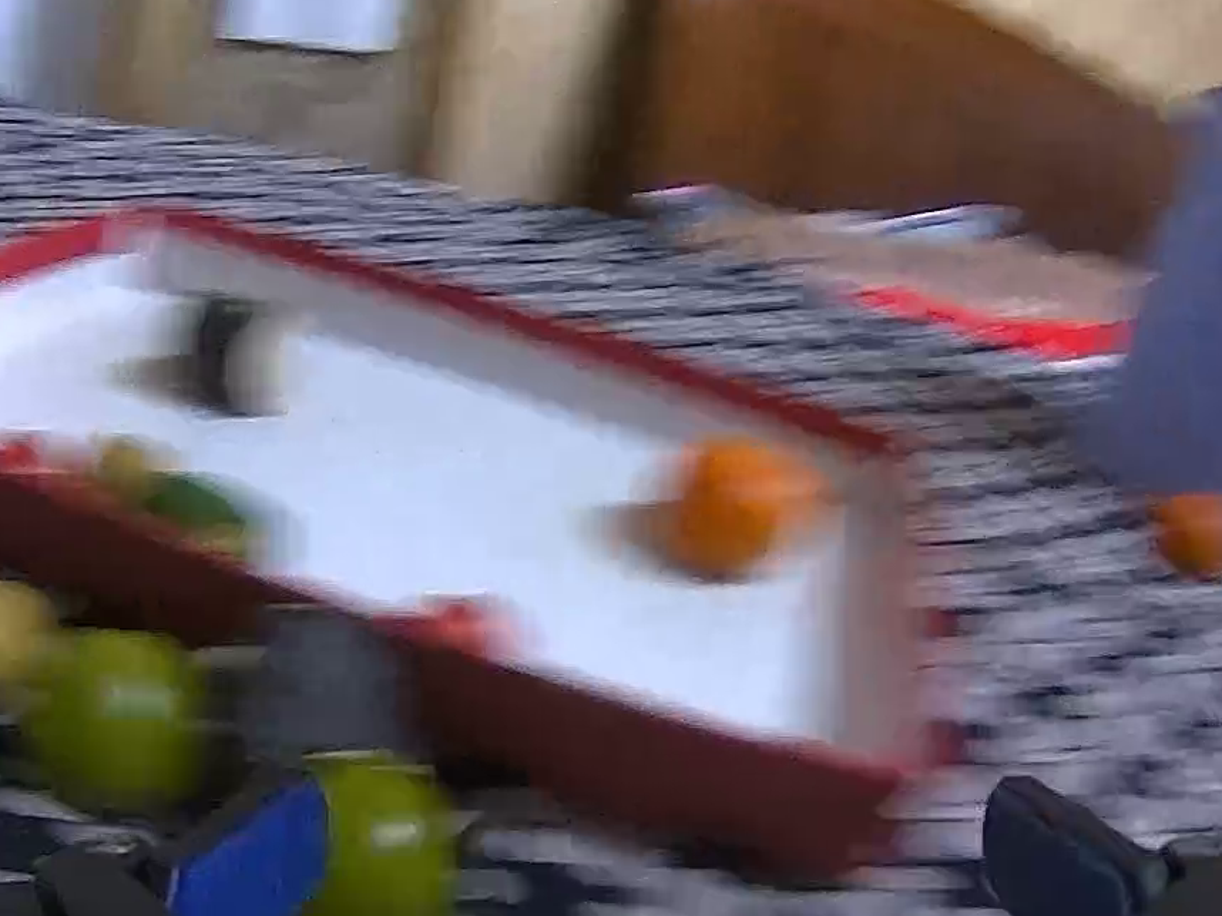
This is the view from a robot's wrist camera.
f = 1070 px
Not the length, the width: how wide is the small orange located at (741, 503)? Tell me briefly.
Probably around 3.7 centimetres.
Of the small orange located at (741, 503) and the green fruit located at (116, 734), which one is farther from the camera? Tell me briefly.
The small orange is further.
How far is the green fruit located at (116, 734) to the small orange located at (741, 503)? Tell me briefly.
About 18.2 centimetres, straight-line.
